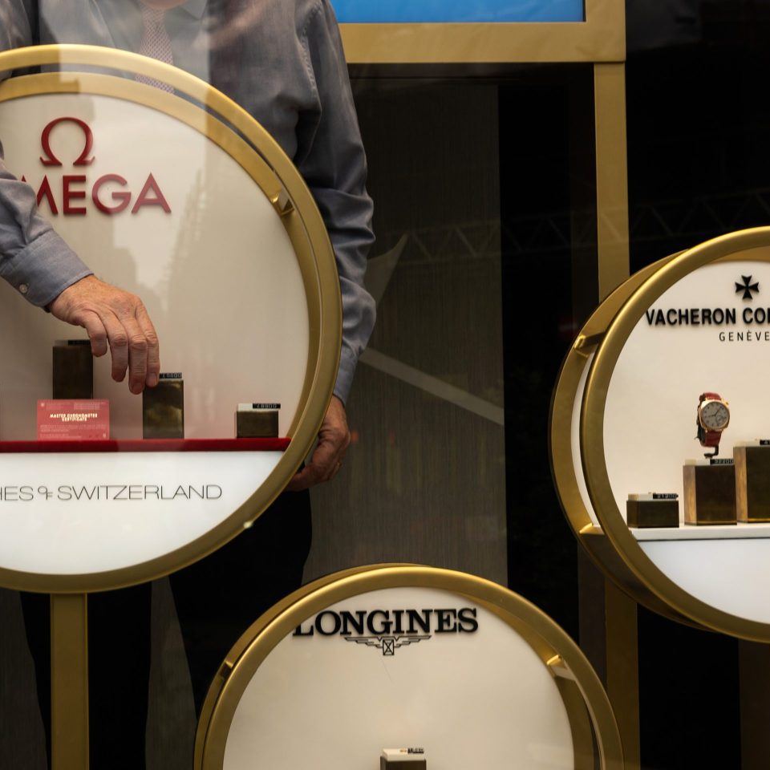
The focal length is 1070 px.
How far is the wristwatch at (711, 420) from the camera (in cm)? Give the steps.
Edges: (714, 392), (711, 457)
Real size: about 8.4 cm
Size in pixels = sqrt((714 - 711)^2 + (457 - 392)^2) = 65 px
Distance = focal length * real size / size in pixels = 1070 * 8.4 / 65 = 138.3 cm
